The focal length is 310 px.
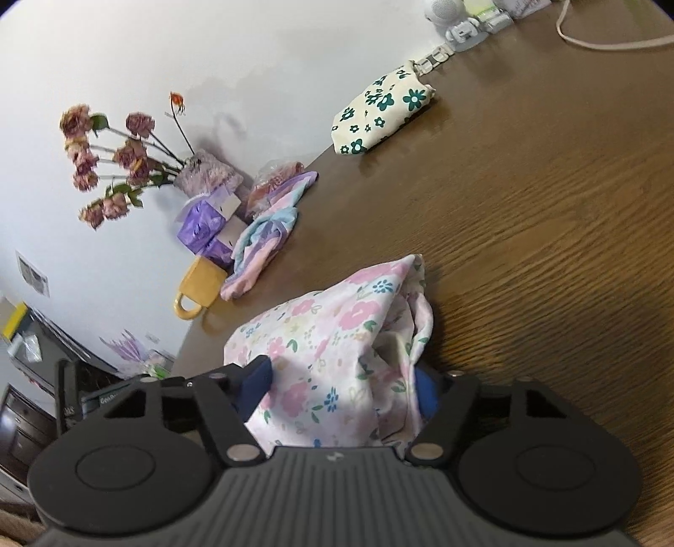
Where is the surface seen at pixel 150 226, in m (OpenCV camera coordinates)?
(-0.670, -0.215, 0.977)

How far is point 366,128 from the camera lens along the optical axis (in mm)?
413

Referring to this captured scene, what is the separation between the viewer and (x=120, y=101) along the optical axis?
62.4cm

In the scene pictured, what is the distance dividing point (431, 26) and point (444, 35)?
3.1 centimetres

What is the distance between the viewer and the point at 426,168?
28.2cm

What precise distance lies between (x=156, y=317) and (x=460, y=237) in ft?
5.239

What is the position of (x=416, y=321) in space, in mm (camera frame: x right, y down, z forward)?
(36, 16, 141)

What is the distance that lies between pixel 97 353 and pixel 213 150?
94.00 inches

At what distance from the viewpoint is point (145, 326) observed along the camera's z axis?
1.525 m

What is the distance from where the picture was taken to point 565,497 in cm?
3.5

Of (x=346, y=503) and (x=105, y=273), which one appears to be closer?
(x=346, y=503)

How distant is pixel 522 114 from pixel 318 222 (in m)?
0.286

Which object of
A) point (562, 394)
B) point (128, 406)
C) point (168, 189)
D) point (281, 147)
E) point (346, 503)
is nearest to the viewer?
point (346, 503)

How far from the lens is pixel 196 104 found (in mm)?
646

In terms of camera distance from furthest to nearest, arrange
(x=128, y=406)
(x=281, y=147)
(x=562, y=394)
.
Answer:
(x=281, y=147) → (x=562, y=394) → (x=128, y=406)

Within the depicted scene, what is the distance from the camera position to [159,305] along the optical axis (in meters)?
1.336

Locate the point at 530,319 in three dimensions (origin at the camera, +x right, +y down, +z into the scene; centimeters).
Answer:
(8.9, 1.5, 12.6)

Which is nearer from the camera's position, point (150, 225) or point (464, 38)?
point (464, 38)

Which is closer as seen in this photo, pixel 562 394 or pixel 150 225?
pixel 562 394

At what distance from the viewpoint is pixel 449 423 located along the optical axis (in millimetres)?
66

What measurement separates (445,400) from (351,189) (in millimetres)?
357

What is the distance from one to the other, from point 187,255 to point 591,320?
116.2 centimetres

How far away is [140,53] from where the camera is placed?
52.2cm
